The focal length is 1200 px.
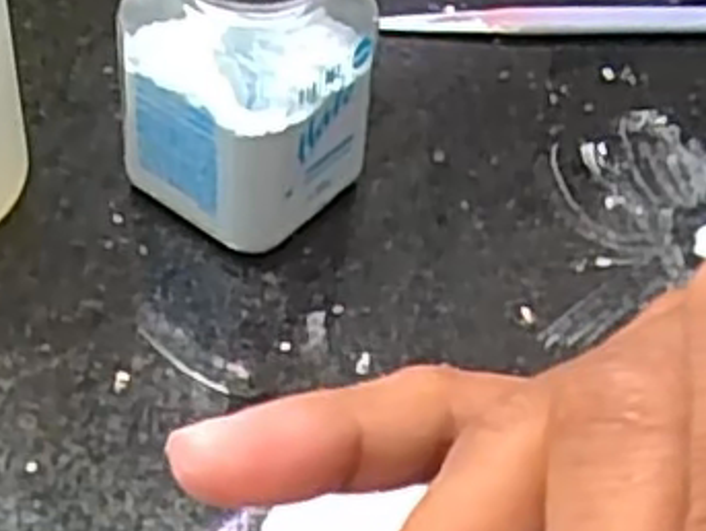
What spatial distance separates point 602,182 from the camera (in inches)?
10.82

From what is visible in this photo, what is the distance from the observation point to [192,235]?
9.83 inches

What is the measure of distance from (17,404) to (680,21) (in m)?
0.20

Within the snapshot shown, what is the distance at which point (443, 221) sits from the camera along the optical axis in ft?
0.85

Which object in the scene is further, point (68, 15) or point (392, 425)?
point (68, 15)

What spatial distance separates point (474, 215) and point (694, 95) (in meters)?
0.08

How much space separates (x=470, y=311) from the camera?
244mm

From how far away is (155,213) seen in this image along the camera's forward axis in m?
0.25

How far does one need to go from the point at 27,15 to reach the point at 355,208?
0.10 m

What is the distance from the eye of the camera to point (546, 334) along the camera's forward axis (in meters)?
0.24

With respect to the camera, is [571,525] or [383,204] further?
[383,204]

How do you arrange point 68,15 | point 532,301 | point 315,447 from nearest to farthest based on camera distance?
point 315,447 < point 532,301 < point 68,15

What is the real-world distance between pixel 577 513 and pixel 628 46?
214 mm

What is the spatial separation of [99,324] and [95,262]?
0.053 ft

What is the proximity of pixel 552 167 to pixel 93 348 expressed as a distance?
0.11 m

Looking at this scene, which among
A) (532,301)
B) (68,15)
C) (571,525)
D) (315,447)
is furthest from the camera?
(68,15)

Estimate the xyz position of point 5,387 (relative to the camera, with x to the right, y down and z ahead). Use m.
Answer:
(-0.064, 0.022, 0.221)

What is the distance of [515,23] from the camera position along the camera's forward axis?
0.31 m

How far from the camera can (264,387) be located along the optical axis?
228 millimetres

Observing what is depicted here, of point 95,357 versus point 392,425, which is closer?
point 392,425

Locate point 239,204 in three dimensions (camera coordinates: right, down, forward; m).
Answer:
(-0.022, -0.012, 0.235)

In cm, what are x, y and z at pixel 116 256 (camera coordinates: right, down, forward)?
(-4.8, -0.2, 24.5)

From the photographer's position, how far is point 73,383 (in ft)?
0.73
